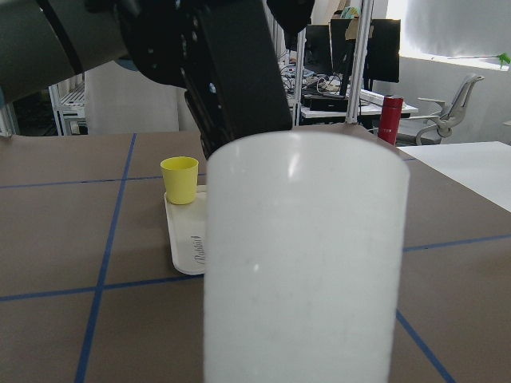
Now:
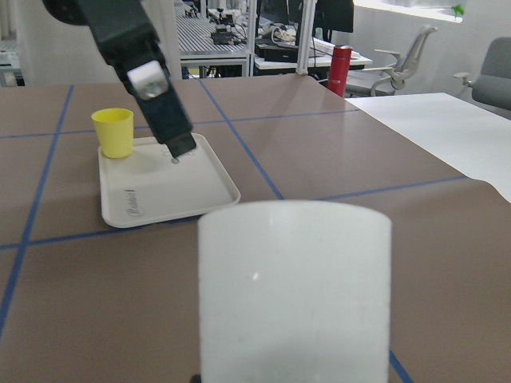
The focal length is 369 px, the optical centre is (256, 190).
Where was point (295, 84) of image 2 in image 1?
[346, 133]
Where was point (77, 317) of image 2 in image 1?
[154, 366]
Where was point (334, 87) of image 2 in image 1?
[385, 136]
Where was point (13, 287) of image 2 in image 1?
[91, 331]
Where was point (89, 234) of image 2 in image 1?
[160, 279]
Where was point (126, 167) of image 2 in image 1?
[190, 214]
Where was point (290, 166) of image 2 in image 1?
hidden
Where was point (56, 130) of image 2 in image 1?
[123, 176]
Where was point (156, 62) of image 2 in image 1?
moved
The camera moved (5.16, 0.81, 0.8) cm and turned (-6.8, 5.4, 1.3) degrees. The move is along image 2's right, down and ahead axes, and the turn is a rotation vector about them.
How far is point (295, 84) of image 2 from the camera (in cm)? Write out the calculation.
Match in image 1: (346, 133)
Lens distortion: small
Without the rotation = (346, 133) rotated by (6.8, -5.4, -1.3) degrees = (310, 87)
Disparity in x = 310 − 295 = 15 px
Pixels from centre = 310 − 256 = 54 px
Depth = (focal length × move right − pixels from centre × move ahead) ÷ disparity = (369 × 5.16 − 54 × 0.8) ÷ 15 = (1904.04 − 43.2) ÷ 15 = 1860.84 ÷ 15 = 124.1 cm
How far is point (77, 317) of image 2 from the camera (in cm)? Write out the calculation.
Match in image 1: (154, 366)
Lens distortion: small
Without the rotation = (154, 366) rotated by (6.8, -5.4, -1.3) degrees = (125, 322)
Disparity in x = 125 − 77 = 48 px
Pixels from centre = 125 − 256 = -131 px
Depth = (focal length × move right − pixels from centre × move ahead) ÷ disparity = (369 × 5.16 − (-131) × 0.8) ÷ 48 = (1904.04 − (-104.8)) ÷ 48 = 2008.84 ÷ 48 = 41.9 cm
